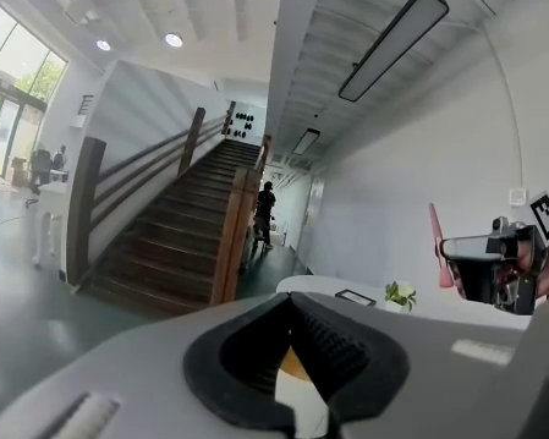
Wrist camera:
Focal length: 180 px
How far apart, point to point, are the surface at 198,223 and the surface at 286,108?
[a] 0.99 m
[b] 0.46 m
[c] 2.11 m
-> [c] 2.11 m
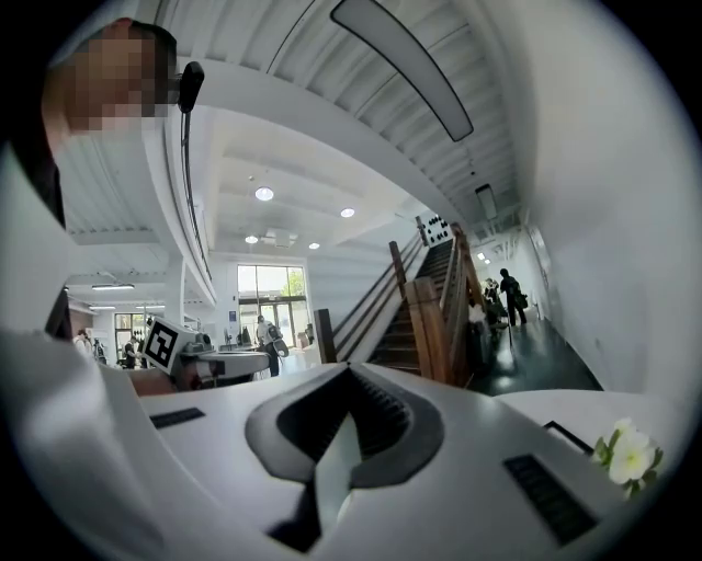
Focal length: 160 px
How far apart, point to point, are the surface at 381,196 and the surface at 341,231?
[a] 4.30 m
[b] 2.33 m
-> [b] 2.33 m
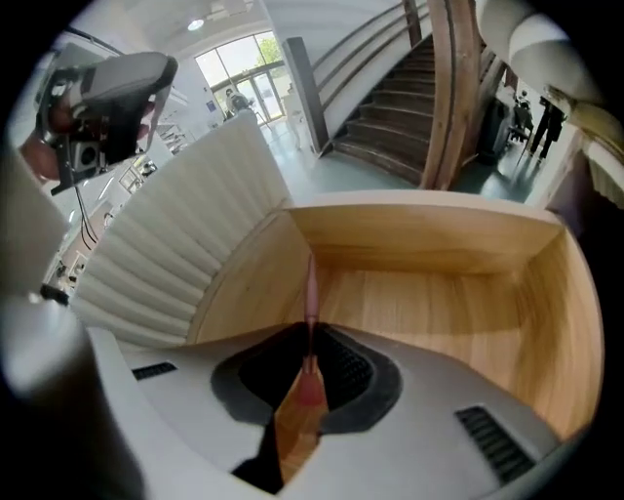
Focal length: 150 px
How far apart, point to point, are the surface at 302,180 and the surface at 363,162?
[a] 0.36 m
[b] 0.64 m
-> [b] 0.64 m
